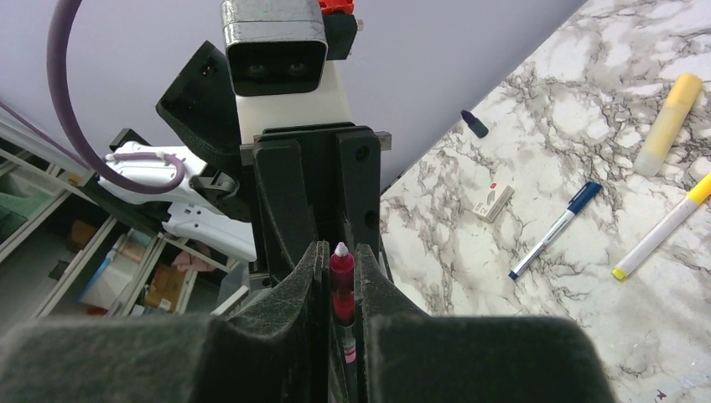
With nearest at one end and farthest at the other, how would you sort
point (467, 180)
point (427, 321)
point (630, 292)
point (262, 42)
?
1. point (427, 321)
2. point (262, 42)
3. point (630, 292)
4. point (467, 180)

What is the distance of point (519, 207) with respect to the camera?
18.57 inches

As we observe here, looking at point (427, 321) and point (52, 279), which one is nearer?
point (427, 321)

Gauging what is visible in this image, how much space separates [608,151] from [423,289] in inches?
11.31

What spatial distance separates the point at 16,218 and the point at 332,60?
2596 mm

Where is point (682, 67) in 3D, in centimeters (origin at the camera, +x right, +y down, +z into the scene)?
(36.6, -15.3, 40.6)

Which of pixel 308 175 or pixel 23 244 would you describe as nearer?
pixel 308 175

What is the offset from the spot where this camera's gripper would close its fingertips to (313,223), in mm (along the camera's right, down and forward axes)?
(-15, -9, 25)

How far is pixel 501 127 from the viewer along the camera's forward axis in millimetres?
585

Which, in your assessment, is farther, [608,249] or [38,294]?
[38,294]

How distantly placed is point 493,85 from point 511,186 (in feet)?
1.00

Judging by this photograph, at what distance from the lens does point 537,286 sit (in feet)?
1.30

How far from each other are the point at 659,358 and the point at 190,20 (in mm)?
734

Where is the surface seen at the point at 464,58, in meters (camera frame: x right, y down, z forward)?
(0.202, -0.273, 0.681)

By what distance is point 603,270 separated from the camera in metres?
0.35

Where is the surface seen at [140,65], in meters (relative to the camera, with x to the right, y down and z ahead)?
(-0.373, -0.238, 0.620)

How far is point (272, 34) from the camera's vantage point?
0.14m

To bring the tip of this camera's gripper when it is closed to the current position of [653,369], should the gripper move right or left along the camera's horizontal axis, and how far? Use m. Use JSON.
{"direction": "right", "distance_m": 0.240}

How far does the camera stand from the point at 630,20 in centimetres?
50.1

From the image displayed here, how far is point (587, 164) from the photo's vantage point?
1.409 ft

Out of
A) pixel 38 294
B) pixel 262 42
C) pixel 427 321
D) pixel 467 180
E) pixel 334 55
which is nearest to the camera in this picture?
pixel 427 321

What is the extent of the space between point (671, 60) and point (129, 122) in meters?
0.83

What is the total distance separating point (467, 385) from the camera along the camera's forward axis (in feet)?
0.10

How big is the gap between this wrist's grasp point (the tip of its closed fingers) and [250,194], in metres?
0.07

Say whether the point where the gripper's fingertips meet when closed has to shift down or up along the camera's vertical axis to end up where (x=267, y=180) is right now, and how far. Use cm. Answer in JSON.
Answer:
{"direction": "up", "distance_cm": 3.0}

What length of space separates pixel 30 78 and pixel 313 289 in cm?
77.7

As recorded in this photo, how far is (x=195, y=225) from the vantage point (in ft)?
1.61
